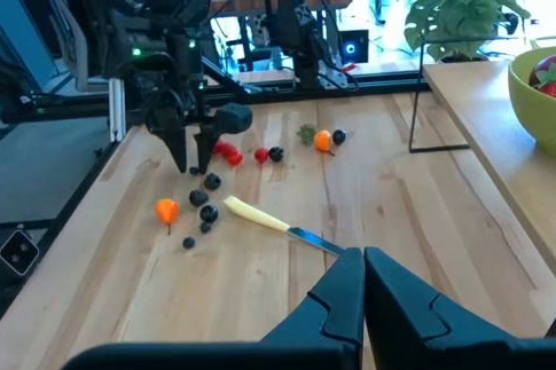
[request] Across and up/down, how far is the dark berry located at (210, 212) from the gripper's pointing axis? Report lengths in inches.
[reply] left: 7.0, down: 5.1
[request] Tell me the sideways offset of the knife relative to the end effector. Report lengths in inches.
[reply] left: 5.2
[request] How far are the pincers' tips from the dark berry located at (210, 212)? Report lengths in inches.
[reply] 17.0
